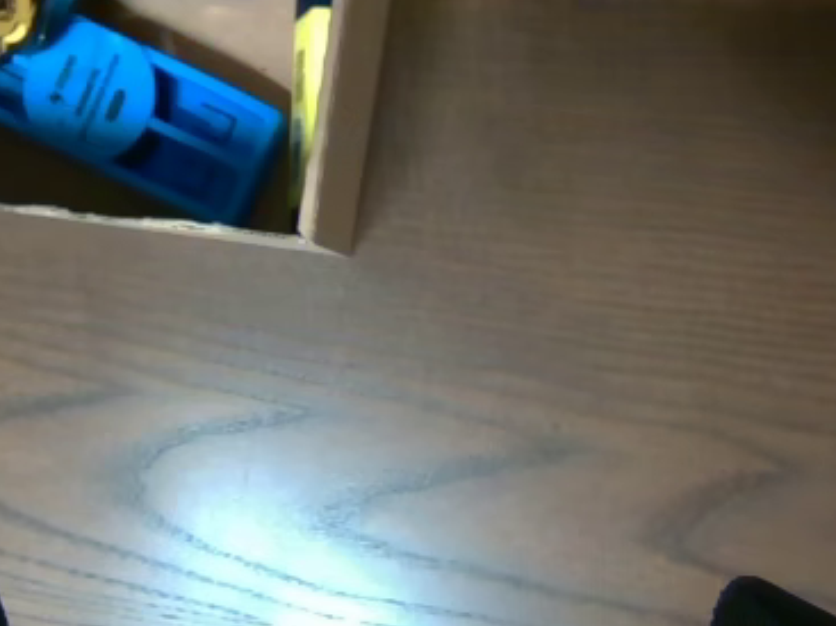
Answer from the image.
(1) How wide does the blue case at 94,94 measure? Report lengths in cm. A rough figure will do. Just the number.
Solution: 5
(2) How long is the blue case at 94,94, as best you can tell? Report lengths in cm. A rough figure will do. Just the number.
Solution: 11
